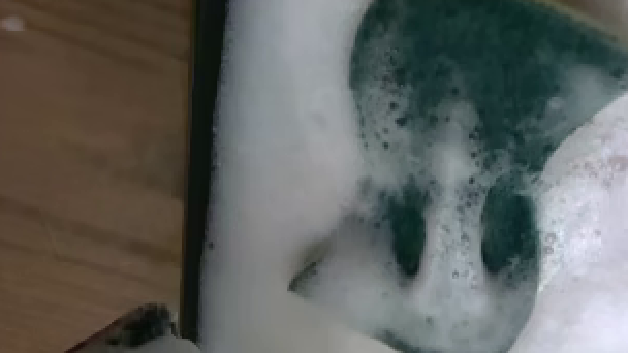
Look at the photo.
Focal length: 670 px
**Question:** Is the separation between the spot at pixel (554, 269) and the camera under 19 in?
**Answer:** Yes

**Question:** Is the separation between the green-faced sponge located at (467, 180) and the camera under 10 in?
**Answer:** Yes

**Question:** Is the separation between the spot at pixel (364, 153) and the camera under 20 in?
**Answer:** Yes

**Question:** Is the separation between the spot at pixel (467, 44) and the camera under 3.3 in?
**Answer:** No

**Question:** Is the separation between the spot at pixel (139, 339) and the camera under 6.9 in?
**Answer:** Yes

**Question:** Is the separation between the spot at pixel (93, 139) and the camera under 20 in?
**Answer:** Yes

